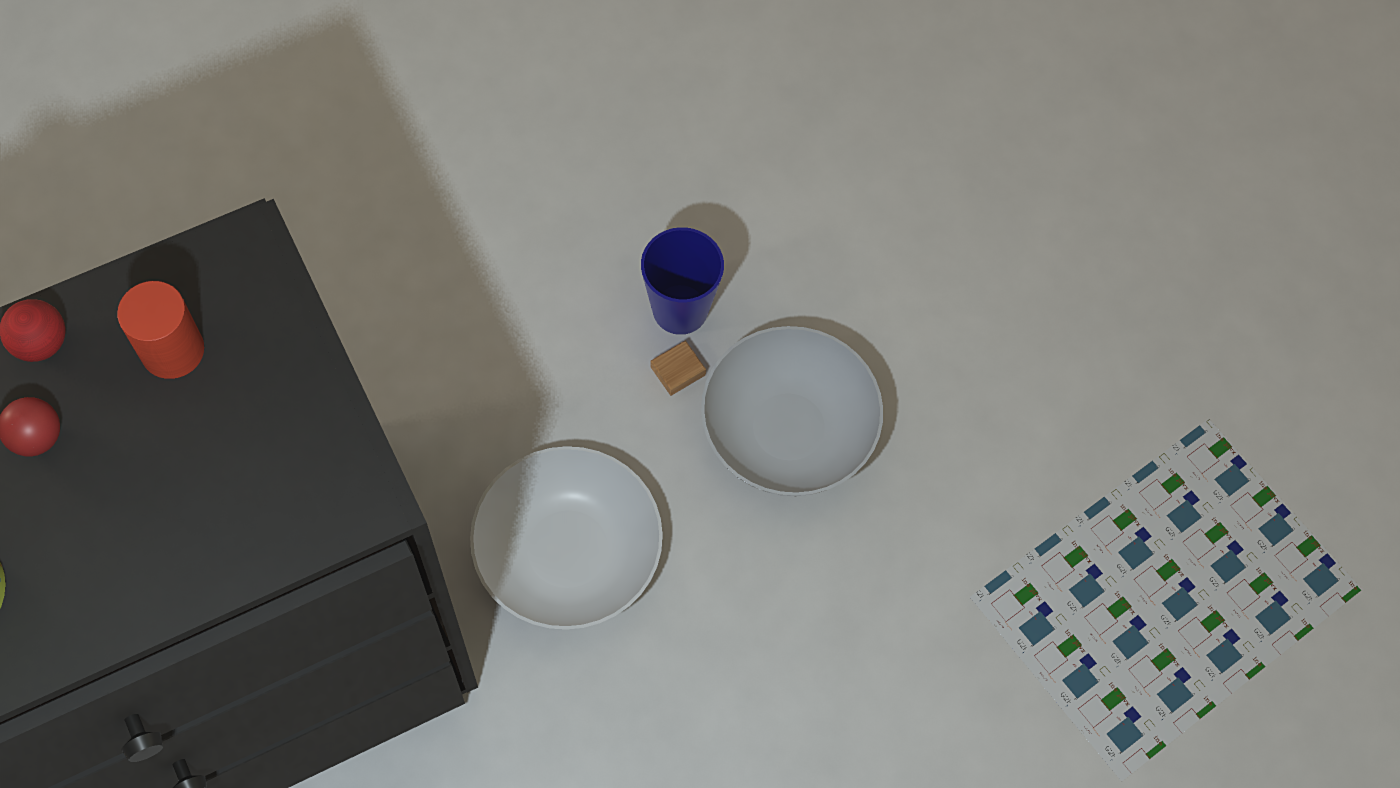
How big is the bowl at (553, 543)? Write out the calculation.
True size: about 17.2 cm
Edge pixels: (481, 580), (651, 495)
Apparent size = sqrt((651 - 481)^2 + (580 - 495)^2) = 190 px
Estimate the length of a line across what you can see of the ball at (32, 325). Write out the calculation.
True size: about 4.2 cm
Edge pixels: (32, 299), (32, 361)
Apparent size = 361 - 299 = 62 px
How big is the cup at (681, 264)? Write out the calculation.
True size: about 9.8 cm
Edge pixels: (672, 228), (699, 327)
Apparent size = sqrt((699 - 672)^2 + (327 - 228)^2) = 103 px
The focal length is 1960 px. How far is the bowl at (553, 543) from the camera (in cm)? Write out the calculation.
Distance = focal length * true size / apparent size = 1960 * 17.2 / 190 = 177.4 cm
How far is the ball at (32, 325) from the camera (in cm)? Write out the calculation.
Distance = focal length * true size / apparent size = 1960 * 4.2 / 62 = 132.8 cm
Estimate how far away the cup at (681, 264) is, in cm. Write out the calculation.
Distance = focal length * true size / apparent size = 1960 * 9.8 / 103 = 186.5 cm
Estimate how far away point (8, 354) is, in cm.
135.8
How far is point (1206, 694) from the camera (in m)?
1.763
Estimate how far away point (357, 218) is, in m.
1.920
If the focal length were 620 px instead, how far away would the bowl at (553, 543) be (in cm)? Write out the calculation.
Distance = focal length * true size / apparent size = 620 * 17.2 / 190 = 56.1 cm
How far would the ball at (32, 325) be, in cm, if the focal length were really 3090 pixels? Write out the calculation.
Distance = focal length * true size / apparent size = 3090 * 4.2 / 62 = 209.3 cm
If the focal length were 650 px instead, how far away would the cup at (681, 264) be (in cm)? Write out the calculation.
Distance = focal length * true size / apparent size = 650 * 9.8 / 103 = 61.8 cm
